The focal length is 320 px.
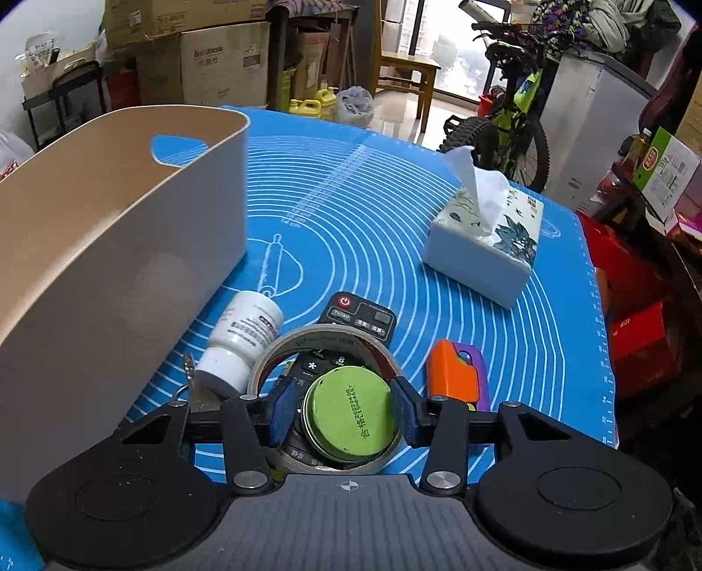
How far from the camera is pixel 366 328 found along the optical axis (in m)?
0.216

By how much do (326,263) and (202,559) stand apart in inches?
9.89

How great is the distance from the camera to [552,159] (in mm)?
1131

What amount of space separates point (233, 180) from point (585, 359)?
319mm

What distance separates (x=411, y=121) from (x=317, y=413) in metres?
2.209

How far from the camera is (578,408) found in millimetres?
207

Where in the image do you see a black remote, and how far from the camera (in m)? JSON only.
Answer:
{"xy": [359, 316], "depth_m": 0.222}

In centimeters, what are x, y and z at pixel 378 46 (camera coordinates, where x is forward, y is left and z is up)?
(138.6, -15.9, 146.1)

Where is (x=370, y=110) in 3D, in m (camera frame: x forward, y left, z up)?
(1.519, -0.111, 1.057)

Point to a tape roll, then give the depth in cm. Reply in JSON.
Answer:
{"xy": [324, 338], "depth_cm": 16.1}

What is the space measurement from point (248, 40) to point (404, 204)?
947 millimetres

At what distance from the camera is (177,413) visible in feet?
0.265

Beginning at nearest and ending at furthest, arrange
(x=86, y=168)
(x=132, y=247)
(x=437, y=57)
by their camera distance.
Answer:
(x=132, y=247)
(x=86, y=168)
(x=437, y=57)

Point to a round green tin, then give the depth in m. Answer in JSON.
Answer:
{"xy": [351, 417], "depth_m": 0.125}

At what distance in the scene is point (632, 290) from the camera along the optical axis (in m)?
0.641

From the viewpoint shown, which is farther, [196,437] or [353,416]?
[353,416]

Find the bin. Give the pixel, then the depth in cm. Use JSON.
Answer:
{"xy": [110, 264], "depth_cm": 11.4}

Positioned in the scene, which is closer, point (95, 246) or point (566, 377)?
point (95, 246)

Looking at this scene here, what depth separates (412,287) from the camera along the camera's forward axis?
10.50 inches

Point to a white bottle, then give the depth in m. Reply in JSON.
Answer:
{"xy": [241, 343], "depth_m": 0.177}

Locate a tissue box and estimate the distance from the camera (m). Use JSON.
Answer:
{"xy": [483, 250], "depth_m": 0.239}

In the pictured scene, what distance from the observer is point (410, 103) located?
217.7 cm

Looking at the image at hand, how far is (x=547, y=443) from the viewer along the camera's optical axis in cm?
6.1
